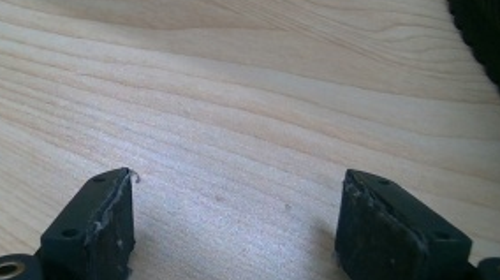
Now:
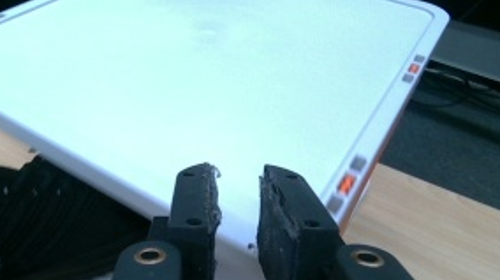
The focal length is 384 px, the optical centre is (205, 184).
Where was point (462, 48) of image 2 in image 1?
out of view
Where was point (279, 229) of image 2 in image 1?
on the gripper
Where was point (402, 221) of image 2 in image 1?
out of view
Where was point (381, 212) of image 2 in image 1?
out of view
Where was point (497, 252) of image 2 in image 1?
out of view
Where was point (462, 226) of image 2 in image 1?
out of view
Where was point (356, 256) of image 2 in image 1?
on the gripper
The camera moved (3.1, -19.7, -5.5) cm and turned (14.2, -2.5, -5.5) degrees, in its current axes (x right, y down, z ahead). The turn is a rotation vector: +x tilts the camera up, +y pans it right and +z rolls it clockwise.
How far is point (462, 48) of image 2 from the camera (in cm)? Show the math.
Match in image 1: out of view, so can't triangulate
Estimated depth ≈ 138.6 cm
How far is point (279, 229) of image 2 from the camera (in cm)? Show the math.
Match in image 1: it moves with the camera, so can't triangulate
Estimated depth ≈ 8.7 cm
